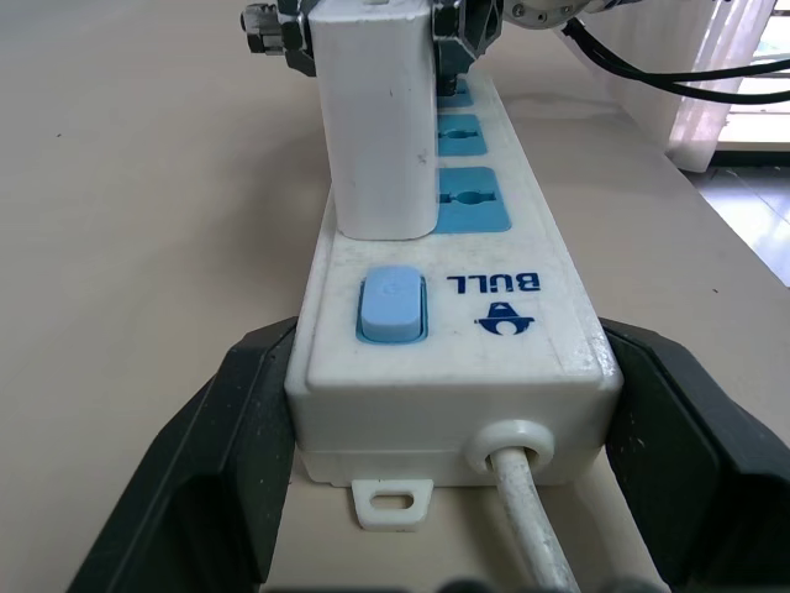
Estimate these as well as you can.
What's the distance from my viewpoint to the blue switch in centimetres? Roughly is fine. The distance from the camera to the blue switch is 9 centimeters.
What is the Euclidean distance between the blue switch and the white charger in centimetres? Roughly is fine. The actual distance between the blue switch and the white charger is close to 4 centimeters.
